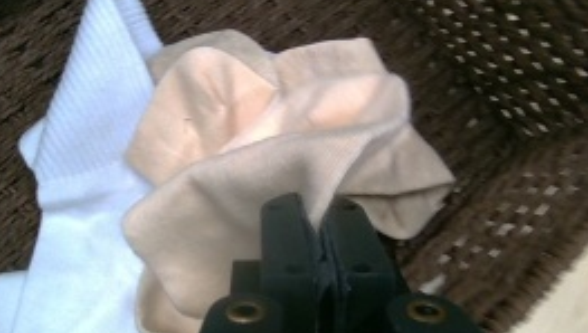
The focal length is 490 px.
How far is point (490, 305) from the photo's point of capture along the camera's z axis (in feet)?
0.590

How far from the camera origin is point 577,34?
0.787 feet

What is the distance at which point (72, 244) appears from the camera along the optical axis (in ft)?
0.729

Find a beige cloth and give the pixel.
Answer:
[280, 148]

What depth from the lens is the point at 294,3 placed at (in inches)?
11.49

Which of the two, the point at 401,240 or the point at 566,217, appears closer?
the point at 566,217

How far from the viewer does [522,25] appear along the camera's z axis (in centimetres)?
26.0

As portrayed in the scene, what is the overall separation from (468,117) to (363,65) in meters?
0.090

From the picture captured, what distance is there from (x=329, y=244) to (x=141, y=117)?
0.157 metres

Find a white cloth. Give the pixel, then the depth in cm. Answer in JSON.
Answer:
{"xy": [79, 213], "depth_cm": 22.5}

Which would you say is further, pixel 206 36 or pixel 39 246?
pixel 206 36

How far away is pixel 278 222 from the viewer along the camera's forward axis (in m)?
0.098

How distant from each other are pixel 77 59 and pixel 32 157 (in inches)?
1.98

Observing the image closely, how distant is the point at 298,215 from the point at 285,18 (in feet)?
0.687

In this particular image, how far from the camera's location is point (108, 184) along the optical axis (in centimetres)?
22.6

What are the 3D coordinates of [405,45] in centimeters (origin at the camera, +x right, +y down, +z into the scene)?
(6.8, -7.3, 30.8)

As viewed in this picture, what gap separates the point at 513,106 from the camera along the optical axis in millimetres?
298

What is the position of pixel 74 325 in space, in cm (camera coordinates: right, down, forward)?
(-10.0, 7.3, 21.1)
